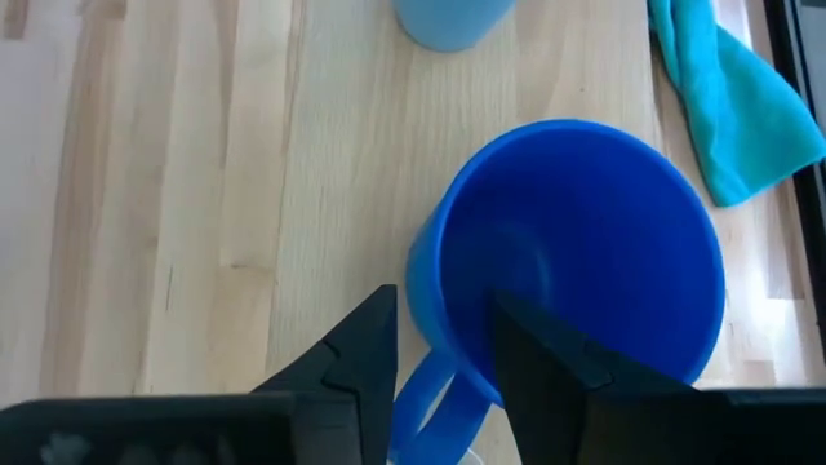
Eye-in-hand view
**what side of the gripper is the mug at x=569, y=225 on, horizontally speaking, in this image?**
right

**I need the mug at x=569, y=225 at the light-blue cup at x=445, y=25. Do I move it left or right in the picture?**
left

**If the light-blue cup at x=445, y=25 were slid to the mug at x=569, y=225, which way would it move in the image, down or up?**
down

